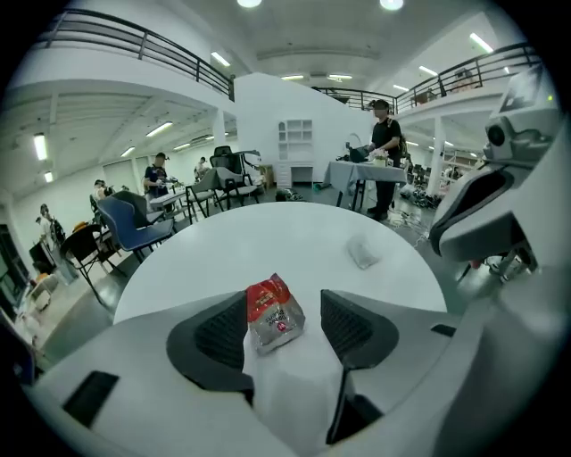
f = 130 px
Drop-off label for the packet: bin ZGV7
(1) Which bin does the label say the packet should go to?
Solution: Bin ZGV7
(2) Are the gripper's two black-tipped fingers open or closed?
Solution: They are open, with a clear gap between them.
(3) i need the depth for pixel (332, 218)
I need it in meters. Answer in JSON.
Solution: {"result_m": 0.3}
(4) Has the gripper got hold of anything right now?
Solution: It doesn't appear to be gripping anything, though a small red and silver packet sits right by its left fingertip.
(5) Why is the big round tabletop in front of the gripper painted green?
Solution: It isn't green; the round tabletop is white.
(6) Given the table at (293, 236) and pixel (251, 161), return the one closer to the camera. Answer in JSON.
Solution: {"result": "table at (293, 236)"}
